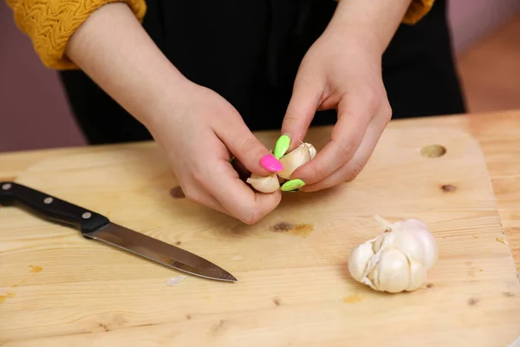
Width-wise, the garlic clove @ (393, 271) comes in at 2.0 centimetres.
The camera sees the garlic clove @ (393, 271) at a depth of 55.1 centimetres.
